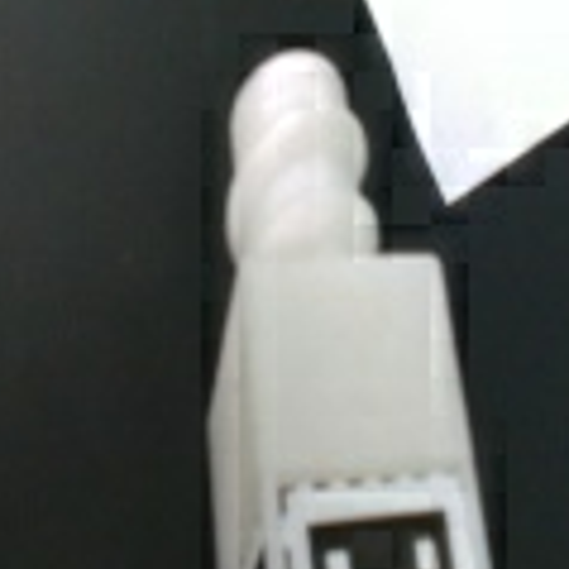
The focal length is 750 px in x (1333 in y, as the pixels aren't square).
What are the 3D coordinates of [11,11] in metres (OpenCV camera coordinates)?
(-0.050, -0.028, 0.141)

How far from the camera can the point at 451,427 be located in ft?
0.268

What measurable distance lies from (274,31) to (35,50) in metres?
0.047

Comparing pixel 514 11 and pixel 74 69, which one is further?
pixel 514 11

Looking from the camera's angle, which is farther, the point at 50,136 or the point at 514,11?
the point at 514,11

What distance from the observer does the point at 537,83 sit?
17.2 centimetres

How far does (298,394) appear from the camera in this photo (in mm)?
79

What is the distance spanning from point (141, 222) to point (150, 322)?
0.038 feet

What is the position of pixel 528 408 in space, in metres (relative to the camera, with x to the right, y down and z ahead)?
(0.047, 0.013, 0.145)

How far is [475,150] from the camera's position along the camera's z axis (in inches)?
6.33

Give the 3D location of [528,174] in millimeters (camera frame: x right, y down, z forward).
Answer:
(52, -13, 163)

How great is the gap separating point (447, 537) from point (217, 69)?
87mm

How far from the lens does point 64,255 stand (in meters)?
0.129

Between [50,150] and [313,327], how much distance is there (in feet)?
0.234

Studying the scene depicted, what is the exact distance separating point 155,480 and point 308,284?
1.93 inches

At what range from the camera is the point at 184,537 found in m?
0.120

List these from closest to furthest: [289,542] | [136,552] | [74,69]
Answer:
[289,542] → [136,552] → [74,69]

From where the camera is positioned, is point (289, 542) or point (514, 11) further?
point (514, 11)

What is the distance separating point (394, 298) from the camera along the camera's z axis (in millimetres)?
84

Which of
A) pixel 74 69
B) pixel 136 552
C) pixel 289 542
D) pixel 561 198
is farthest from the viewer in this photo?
pixel 561 198

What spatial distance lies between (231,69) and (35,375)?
0.052 metres

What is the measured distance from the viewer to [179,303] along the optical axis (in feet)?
0.434

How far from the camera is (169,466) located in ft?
0.403
